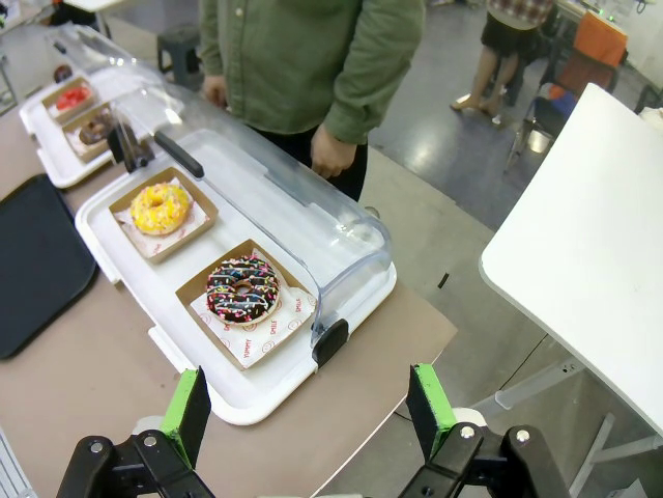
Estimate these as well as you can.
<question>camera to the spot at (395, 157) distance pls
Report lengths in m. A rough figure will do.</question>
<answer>The spot at (395, 157) is at a depth of 2.00 m.</answer>
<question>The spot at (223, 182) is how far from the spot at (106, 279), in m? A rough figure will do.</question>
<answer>In the real scene, the spot at (106, 279) and the spot at (223, 182) are separated by 0.28 m, point to point.</answer>
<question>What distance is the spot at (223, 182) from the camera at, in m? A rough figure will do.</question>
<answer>In camera coordinates, the spot at (223, 182) has a depth of 0.37 m.</answer>
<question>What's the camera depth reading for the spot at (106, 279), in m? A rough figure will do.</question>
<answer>The distance between the lens and the spot at (106, 279) is 0.49 m.</answer>
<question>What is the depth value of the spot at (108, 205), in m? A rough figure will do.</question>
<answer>Judging by eye, the spot at (108, 205) is 0.55 m from the camera.</answer>
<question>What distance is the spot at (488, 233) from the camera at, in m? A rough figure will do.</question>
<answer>Along the camera's viewing axis, the spot at (488, 233) is 1.76 m out.</answer>
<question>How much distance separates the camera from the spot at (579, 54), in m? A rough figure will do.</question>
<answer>The spot at (579, 54) sits 1.68 m from the camera.</answer>
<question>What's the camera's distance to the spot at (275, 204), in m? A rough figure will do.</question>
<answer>From the lens, the spot at (275, 204) is about 0.37 m away.</answer>
